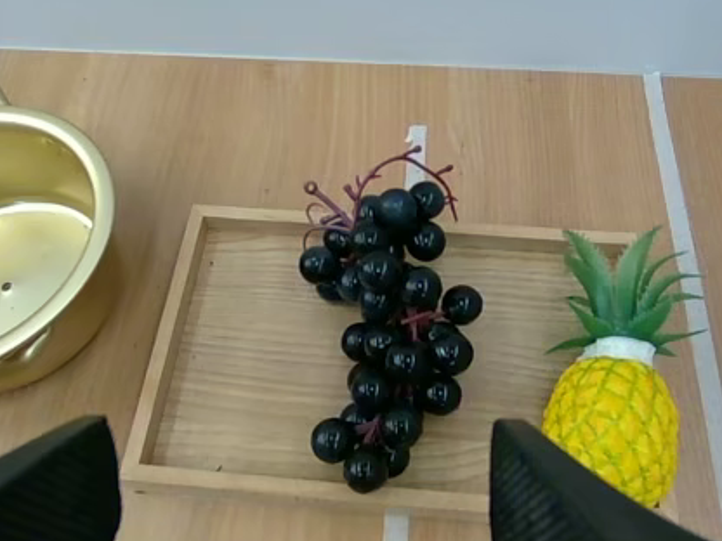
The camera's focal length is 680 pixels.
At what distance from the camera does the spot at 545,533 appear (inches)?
Roughly 3.5 in.
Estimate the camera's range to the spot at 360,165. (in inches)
Roughly 17.4 in.
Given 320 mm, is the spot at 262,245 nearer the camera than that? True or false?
False.
